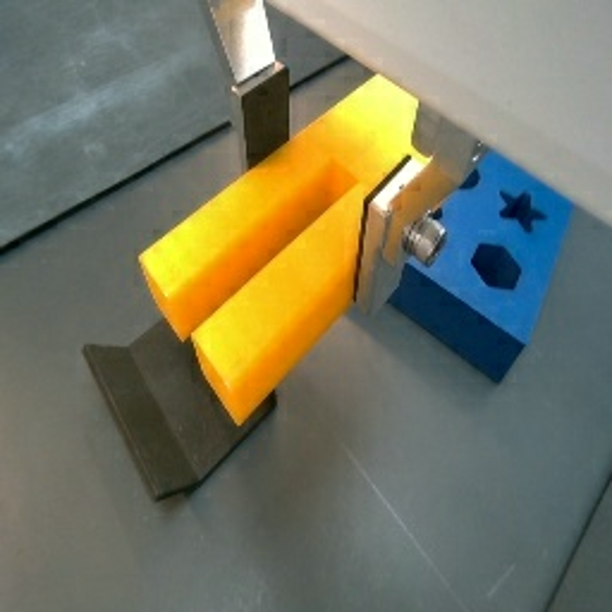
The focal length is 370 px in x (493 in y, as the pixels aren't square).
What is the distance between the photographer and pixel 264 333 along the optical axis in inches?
4.53

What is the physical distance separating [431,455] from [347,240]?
0.221m

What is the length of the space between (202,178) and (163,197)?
0.159ft

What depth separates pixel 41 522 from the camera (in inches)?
10.77

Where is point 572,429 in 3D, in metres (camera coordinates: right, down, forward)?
(0.232, 0.079, 0.313)

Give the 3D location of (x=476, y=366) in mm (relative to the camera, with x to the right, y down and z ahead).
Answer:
(162, 42, 338)

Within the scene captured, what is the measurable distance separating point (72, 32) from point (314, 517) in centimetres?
45.9

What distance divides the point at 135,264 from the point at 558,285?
0.441 meters

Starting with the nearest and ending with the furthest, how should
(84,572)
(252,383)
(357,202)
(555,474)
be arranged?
(252,383)
(357,202)
(84,572)
(555,474)

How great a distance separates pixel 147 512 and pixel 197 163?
12.25 inches

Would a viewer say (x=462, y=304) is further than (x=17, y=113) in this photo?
No

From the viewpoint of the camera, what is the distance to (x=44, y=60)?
40.2 centimetres

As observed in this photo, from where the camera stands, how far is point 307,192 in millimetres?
151

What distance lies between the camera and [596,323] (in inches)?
14.29

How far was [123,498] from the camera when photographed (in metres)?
0.283

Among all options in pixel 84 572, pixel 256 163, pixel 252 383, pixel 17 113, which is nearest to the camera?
pixel 252 383

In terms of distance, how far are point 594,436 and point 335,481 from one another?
0.725ft

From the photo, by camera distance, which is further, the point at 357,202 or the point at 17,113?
the point at 17,113

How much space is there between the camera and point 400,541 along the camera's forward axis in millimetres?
272

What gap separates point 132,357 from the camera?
0.330 meters

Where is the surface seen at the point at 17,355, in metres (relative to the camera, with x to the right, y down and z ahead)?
(-0.257, 0.034, 0.337)

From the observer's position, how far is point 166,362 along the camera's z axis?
328 millimetres

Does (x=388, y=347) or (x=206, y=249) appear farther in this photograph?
(x=388, y=347)
